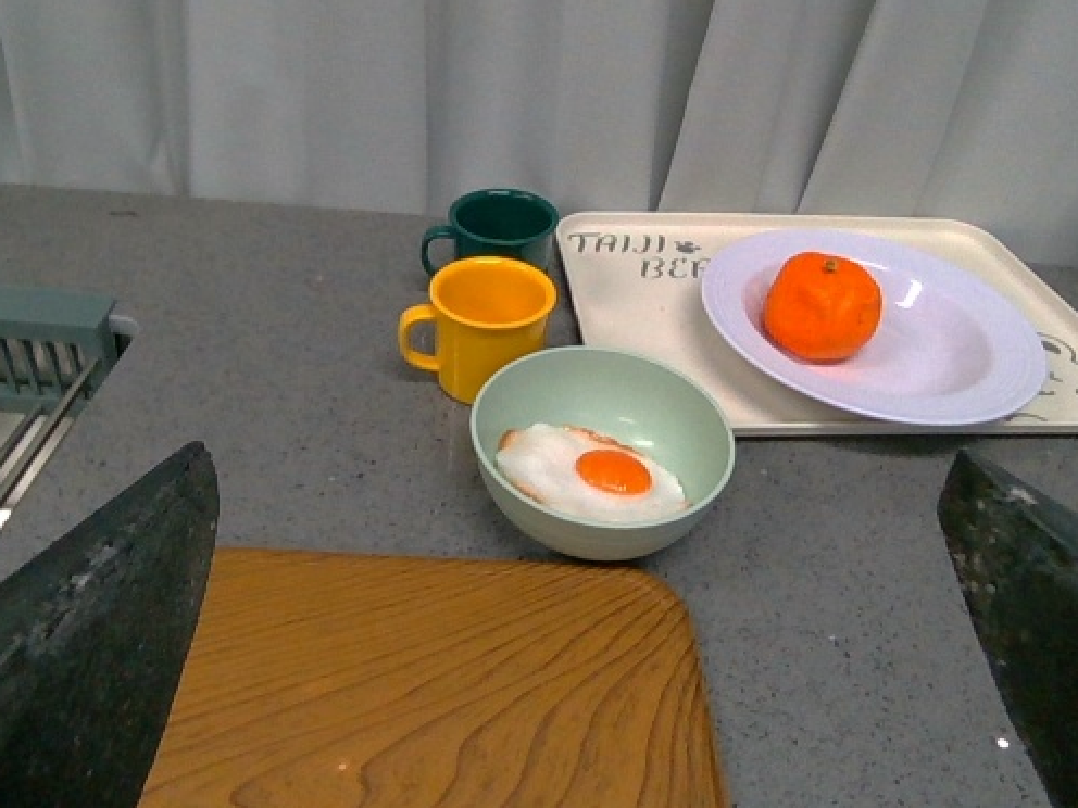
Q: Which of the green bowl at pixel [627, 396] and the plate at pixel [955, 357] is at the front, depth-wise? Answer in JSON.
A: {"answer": "green bowl"}
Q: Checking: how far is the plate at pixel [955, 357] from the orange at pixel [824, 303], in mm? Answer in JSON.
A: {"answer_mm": 126}
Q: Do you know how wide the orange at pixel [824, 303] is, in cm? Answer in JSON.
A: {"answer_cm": 7.1}
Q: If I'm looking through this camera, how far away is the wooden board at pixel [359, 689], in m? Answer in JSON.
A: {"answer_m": 0.368}
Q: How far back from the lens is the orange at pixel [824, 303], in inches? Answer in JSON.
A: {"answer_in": 22.3}
